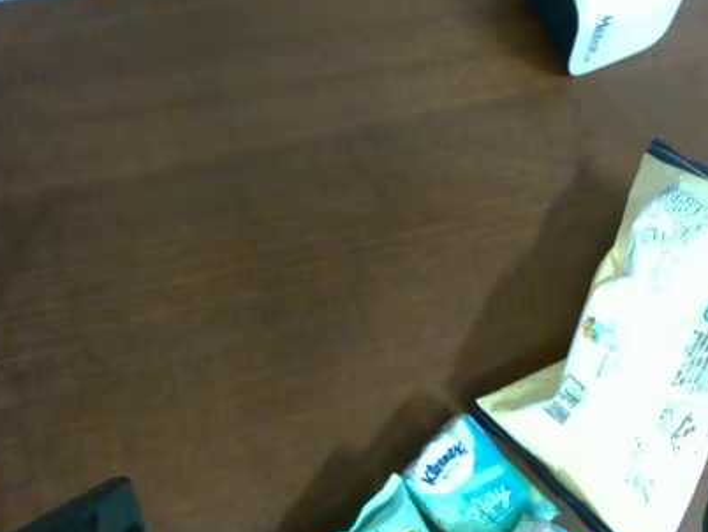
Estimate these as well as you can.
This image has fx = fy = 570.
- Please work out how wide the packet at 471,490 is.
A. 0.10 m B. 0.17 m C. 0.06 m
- C
